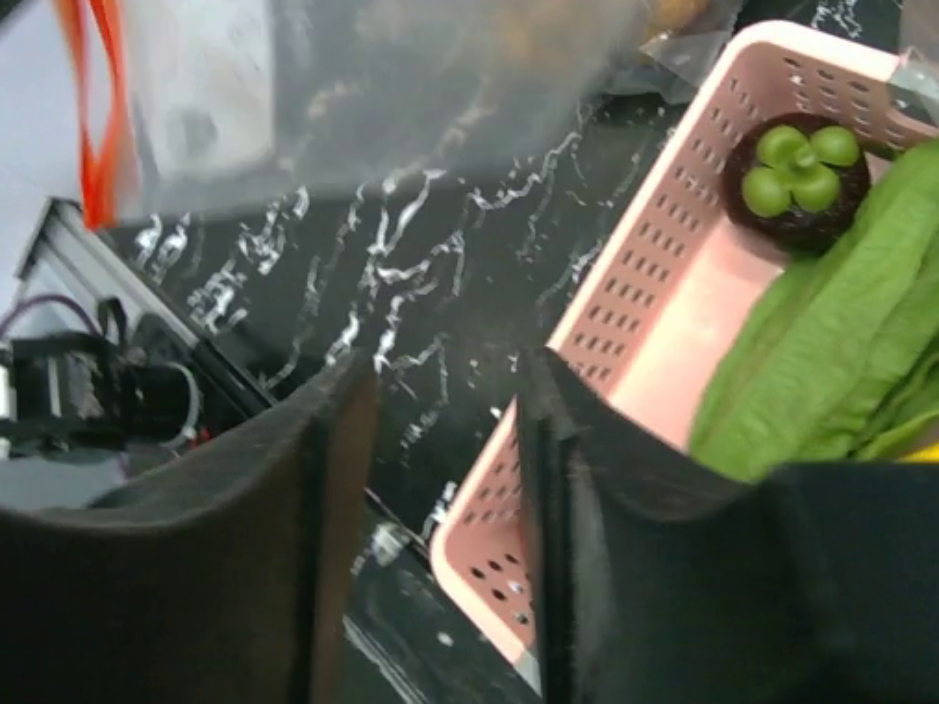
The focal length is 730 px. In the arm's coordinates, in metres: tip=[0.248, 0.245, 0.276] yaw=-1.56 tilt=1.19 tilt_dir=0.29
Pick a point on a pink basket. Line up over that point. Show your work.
Pink basket: pixel (678, 276)
Spot straight below the gripper: (722, 405)
Offset right in the picture ≈ -0.026 m
Offset up in the picture ≈ 0.068 m
Picture right, in the arm's axes = (cos(yaw), sin(yaw)) = (cos(-1.56), sin(-1.56)) = (0.011, -1.000)
Picture up, in the arm's axes = (-sin(yaw), cos(yaw)) = (1.000, 0.011)
Move = offset right × picture right + offset up × picture up = -0.026 × (0.011, -1.000) + 0.068 × (1.000, 0.011) = (0.068, 0.027) m
Goal = tip + move = (0.248, 0.245) + (0.068, 0.027) = (0.316, 0.272) m
Distance to move = √(0.068² + 0.027²) = 0.073 m
Lined up already (within 0.02 m)? 0.073 ≥ 0.02, so no
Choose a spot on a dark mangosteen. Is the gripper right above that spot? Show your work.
Dark mangosteen: pixel (799, 175)
Spot straight below the gripper: (722, 405)
Offset right in the picture ≈ 0.044 m
Offset up in the picture ≈ 0.094 m
Picture right, in the arm's axes = (cos(yaw), sin(yaw)) = (cos(-1.56), sin(-1.56)) = (0.011, -1.000)
Picture up, in the arm's axes = (-sin(yaw), cos(yaw)) = (1.000, 0.011)
Move = offset right × picture right + offset up × picture up = 0.044 × (0.011, -1.000) + 0.094 × (1.000, 0.011) = (0.094, -0.043) m
Goal = tip + move = (0.248, 0.245) + (0.094, -0.043) = (0.342, 0.202) m
Distance to move = √(0.094² + (-0.043)²) = 0.103 m
Lined up (within 0.02 m)? 0.103 ≥ 0.02, so no
